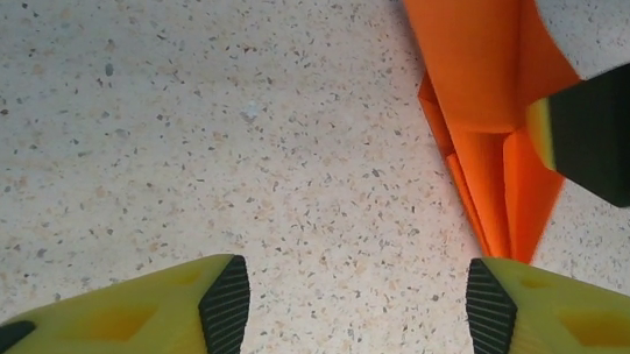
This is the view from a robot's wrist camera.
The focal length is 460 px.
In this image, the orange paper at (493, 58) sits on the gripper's right.
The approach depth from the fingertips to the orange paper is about 18.6 cm.
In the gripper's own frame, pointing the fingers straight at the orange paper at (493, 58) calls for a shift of 7.9 cm right and 2.1 cm down.
